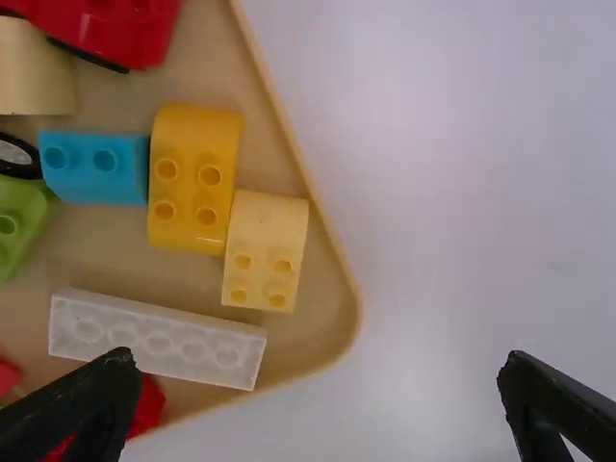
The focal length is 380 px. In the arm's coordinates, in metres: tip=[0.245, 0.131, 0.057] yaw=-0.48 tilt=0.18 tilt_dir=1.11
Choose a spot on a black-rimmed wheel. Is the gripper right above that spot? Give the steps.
Black-rimmed wheel: pixel (17, 159)
Where the gripper would land: (318, 257)
Offset right in the picture ≈ -0.117 m
Offset up in the picture ≈ 0.047 m
Picture right, in the arm's axes = (cos(yaw), sin(yaw)) = (cos(-0.48), sin(-0.48)) = (0.887, -0.462)
Picture up, in the arm's axes = (-sin(yaw), cos(yaw)) = (0.462, 0.887)
Move = offset right × picture right + offset up × picture up = -0.117 × (0.887, -0.462) + 0.047 × (0.462, 0.887) = (-0.082, 0.096) m
Goal = tip + move = (0.245, 0.131) + (-0.082, 0.096) = (0.163, 0.227) m
Distance to move = √((-0.082)² + 0.096²) = 0.126 m
Lined up (within 0.02 m)? 0.126 ≥ 0.02, so no
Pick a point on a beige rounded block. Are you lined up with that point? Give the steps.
Beige rounded block: pixel (38, 67)
Where the gripper would land: (318, 257)
Offset right in the picture ≈ -0.102 m
Offset up in the picture ≈ 0.080 m
Picture right, in the arm's axes = (cos(yaw), sin(yaw)) = (cos(-0.48), sin(-0.48)) = (0.887, -0.462)
Picture up, in the arm's axes = (-sin(yaw), cos(yaw)) = (0.462, 0.887)
Move = offset right × picture right + offset up × picture up = -0.102 × (0.887, -0.462) + 0.080 × (0.462, 0.887) = (-0.054, 0.118) m
Goal = tip + move = (0.245, 0.131) + (-0.054, 0.118) = (0.191, 0.249) m
Distance to move = √((-0.054)² + 0.118²) = 0.130 m
Lined up (within 0.02 m)? 0.130 ≥ 0.02, so no
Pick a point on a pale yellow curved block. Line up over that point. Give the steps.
Pale yellow curved block: pixel (267, 254)
Where the gripper would land: (318, 257)
Offset right in the picture ≈ -0.020 m
Offset up in the picture ≈ 0.009 m
Picture right, in the arm's axes = (cos(yaw), sin(yaw)) = (cos(-0.48), sin(-0.48)) = (0.887, -0.462)
Picture up, in the arm's axes = (-sin(yaw), cos(yaw)) = (0.462, 0.887)
Move = offset right × picture right + offset up × picture up = -0.020 × (0.887, -0.462) + 0.009 × (0.462, 0.887) = (-0.014, 0.017) m
Goal = tip + move = (0.245, 0.131) + (-0.014, 0.017) = (0.231, 0.148) m
Distance to move = √((-0.014)² + 0.017²) = 0.022 m
Lined up already (within 0.02 m)? 0.022 ≥ 0.02, so no
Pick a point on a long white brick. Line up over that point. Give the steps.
Long white brick: pixel (159, 337)
Where the gripper would land: (318, 257)
Offset right in the picture ≈ -0.073 m
Offset up in the picture ≈ -0.035 m
Picture right, in the arm's axes = (cos(yaw), sin(yaw)) = (cos(-0.48), sin(-0.48)) = (0.887, -0.462)
Picture up, in the arm's axes = (-sin(yaw), cos(yaw)) = (0.462, 0.887)
Move = offset right × picture right + offset up × picture up = -0.073 × (0.887, -0.462) + (-0.035) × (0.462, 0.887) = (-0.081, 0.003) m
Goal = tip + move = (0.245, 0.131) + (-0.081, 0.003) = (0.164, 0.134) m
Distance to move = √((-0.081)² + 0.003²) = 0.081 m
Lined up already (within 0.02 m)? 0.081 ≥ 0.02, so no
